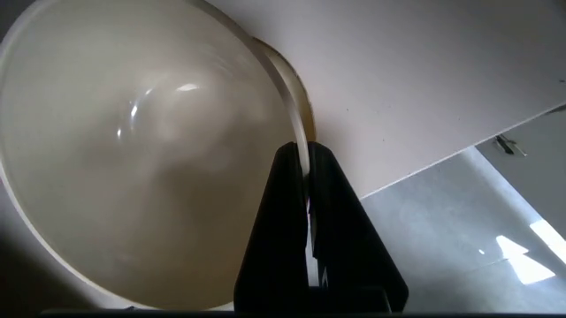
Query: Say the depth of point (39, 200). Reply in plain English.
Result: Looking through the camera, point (39, 200) is about 15.3 centimetres away.
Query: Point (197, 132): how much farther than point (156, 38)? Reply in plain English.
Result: Subtracting the depth of point (156, 38) from that of point (197, 132) gives 3.0 centimetres.
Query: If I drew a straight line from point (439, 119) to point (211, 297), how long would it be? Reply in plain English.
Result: In the real scene, point (439, 119) and point (211, 297) are separated by 16.3 centimetres, point to point.
